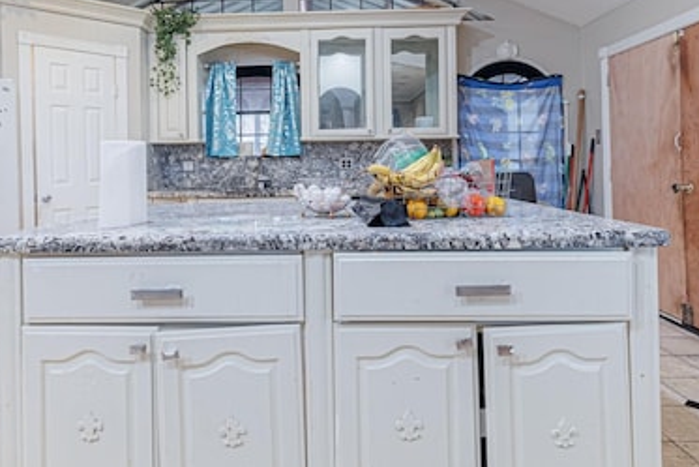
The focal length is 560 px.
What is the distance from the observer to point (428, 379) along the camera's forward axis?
136 centimetres

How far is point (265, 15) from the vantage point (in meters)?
4.09

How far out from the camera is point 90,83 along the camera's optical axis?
3681mm

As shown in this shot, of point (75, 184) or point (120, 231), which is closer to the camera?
point (120, 231)

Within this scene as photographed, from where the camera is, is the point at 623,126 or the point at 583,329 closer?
the point at 583,329

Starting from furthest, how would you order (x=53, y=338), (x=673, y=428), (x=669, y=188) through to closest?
(x=669, y=188) → (x=673, y=428) → (x=53, y=338)

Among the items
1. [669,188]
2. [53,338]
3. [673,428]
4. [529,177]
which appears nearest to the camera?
[53,338]

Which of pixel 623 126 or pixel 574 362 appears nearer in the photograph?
pixel 574 362

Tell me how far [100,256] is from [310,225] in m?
0.52

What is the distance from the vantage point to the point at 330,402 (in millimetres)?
1366

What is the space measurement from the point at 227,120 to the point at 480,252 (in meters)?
3.33

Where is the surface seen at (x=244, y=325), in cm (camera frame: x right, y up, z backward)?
(-25, -21, -134)

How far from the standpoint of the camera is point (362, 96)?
4.22 m

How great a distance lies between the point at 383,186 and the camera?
166 centimetres

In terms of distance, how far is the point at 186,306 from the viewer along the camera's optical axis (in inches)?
52.2

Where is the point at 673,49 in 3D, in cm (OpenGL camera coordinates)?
(193, 111, -335)

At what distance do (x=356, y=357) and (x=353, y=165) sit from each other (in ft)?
10.8

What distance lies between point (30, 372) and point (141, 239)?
0.42 m

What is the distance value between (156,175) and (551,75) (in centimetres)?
334

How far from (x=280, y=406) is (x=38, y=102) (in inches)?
119

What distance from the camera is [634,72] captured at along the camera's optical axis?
3.79 meters

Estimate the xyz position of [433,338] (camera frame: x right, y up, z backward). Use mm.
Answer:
(192, -237, -1350)

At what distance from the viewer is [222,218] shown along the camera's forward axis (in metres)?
1.71
